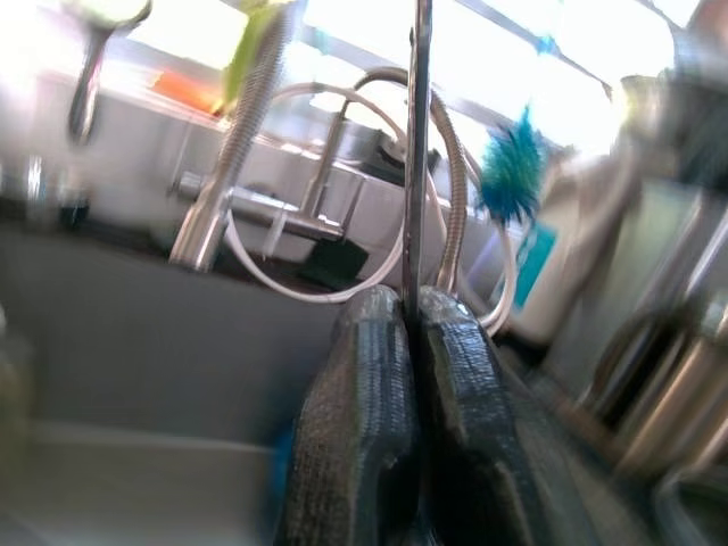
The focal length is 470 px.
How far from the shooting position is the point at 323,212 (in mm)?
509

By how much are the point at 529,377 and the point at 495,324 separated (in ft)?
0.372

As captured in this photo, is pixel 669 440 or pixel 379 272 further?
pixel 379 272

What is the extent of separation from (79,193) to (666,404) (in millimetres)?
564

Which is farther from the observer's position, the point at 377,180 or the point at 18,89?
the point at 377,180

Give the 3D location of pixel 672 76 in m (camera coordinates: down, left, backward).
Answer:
(-0.209, -0.329, -0.480)

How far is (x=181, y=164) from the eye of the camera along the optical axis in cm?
47.3

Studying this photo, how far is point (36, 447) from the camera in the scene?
0.456 meters

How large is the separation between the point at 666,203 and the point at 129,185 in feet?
1.769

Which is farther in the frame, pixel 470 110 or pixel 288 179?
pixel 470 110

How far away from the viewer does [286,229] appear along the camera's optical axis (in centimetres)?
47.9

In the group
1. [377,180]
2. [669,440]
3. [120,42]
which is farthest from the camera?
[377,180]

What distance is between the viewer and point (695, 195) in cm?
40.3

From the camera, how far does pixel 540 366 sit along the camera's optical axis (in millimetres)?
509

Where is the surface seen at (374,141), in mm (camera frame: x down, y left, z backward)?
(-164, -9, -569)

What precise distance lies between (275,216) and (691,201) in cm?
38.7

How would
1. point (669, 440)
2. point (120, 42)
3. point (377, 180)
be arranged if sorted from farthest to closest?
point (377, 180) > point (120, 42) > point (669, 440)

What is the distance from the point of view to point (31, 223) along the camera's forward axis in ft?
1.318

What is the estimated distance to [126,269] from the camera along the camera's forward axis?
0.432 m

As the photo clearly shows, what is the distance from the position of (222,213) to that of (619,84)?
1.760 ft

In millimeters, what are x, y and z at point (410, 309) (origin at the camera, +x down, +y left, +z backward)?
(7, -8, -81)

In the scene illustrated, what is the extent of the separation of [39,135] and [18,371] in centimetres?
22.2

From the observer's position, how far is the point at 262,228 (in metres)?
0.463
